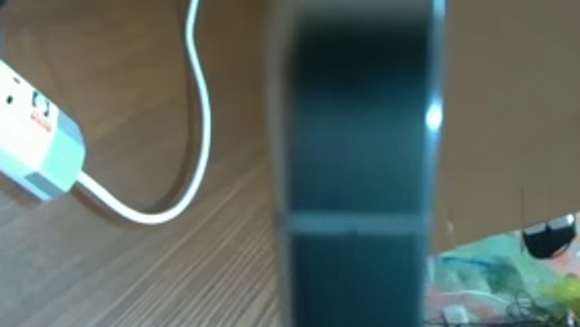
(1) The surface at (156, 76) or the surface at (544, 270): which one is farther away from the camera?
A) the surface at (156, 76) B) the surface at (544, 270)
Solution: B)
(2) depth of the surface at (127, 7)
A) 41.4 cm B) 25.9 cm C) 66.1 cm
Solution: C)
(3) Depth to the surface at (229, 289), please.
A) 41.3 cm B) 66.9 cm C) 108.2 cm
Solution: B)
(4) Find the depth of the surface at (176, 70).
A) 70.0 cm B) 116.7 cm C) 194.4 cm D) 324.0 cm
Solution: A)
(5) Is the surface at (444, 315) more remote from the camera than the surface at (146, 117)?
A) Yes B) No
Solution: A)
